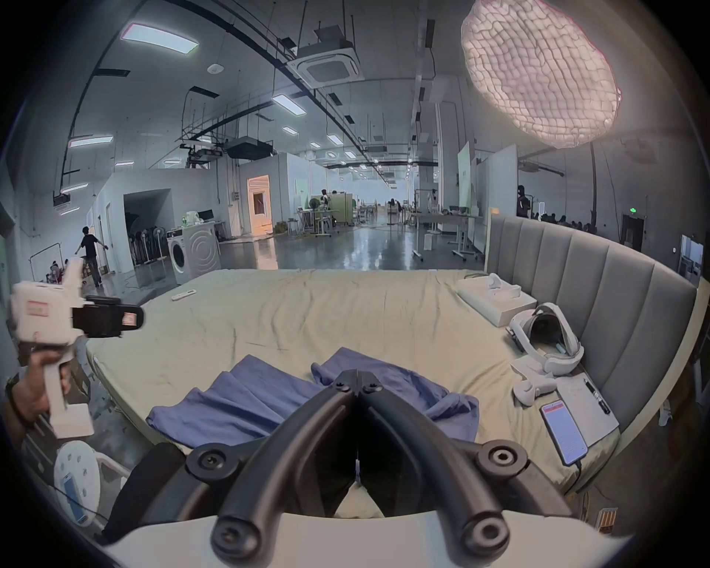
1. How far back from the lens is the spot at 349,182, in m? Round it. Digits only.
6.76
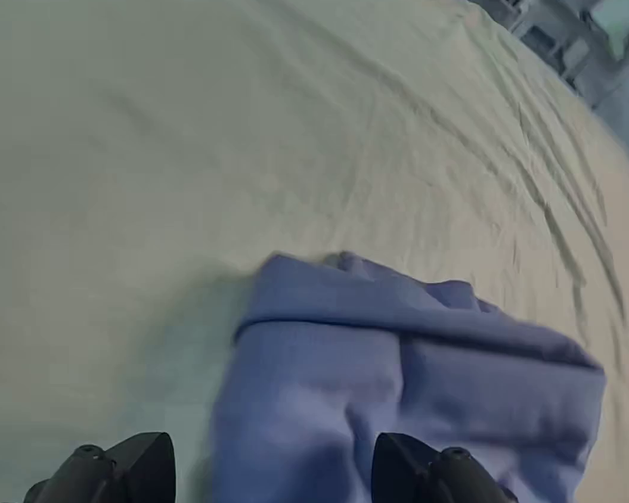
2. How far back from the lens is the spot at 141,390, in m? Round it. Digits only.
0.13
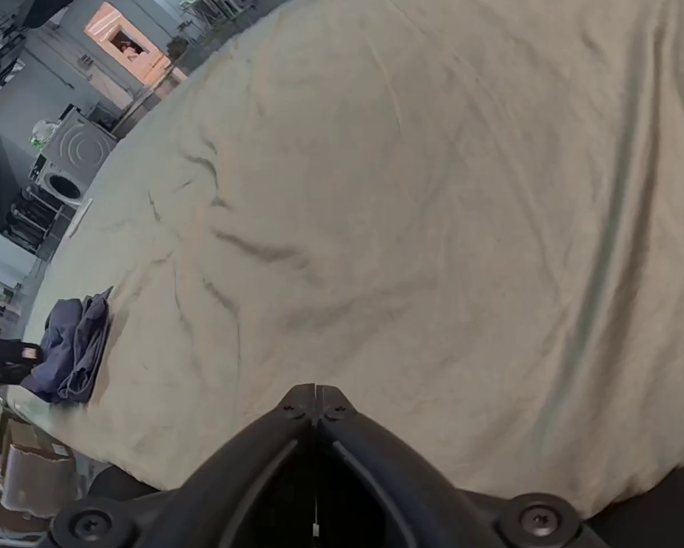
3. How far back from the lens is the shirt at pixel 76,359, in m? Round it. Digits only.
0.31
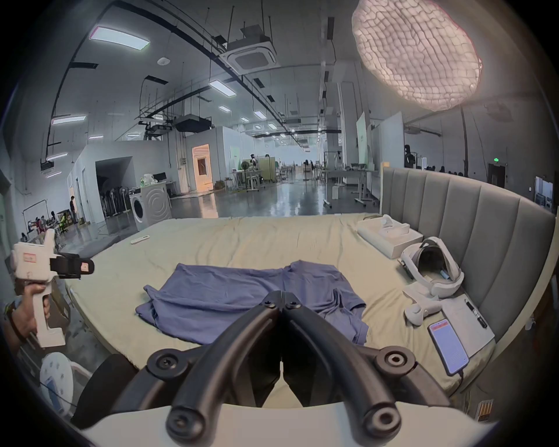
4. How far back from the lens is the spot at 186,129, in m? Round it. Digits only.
5.87
